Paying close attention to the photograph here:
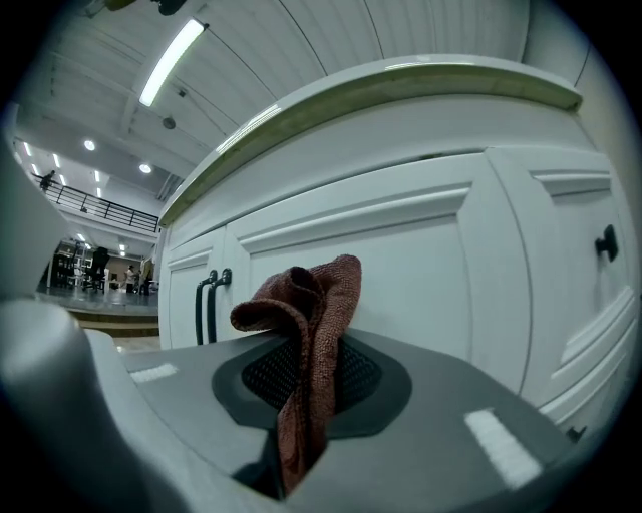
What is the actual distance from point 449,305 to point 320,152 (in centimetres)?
17.3

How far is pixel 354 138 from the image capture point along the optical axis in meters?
0.128

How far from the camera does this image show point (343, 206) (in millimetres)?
118

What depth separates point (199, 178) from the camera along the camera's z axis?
0.697ft

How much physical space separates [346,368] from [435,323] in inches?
2.53

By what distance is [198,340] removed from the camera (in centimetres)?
13.8

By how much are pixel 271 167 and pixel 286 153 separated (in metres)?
0.025

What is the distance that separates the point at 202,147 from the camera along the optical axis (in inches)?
76.33

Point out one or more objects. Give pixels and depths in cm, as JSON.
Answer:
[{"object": "cloth", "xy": [311, 300], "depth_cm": 8.7}]

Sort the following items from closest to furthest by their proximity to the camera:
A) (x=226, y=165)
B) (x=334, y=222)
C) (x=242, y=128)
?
(x=334, y=222), (x=242, y=128), (x=226, y=165)

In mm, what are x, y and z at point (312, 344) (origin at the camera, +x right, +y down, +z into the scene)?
(-4, 54, 80)

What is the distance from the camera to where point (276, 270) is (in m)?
0.141

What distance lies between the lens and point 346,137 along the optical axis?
132 mm

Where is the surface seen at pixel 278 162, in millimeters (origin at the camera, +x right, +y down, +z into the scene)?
(-50, -108, 165)

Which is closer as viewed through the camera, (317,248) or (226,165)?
(317,248)

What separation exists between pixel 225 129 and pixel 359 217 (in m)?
2.899

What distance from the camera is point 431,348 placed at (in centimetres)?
7.7

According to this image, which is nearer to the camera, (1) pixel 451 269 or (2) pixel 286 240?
(1) pixel 451 269
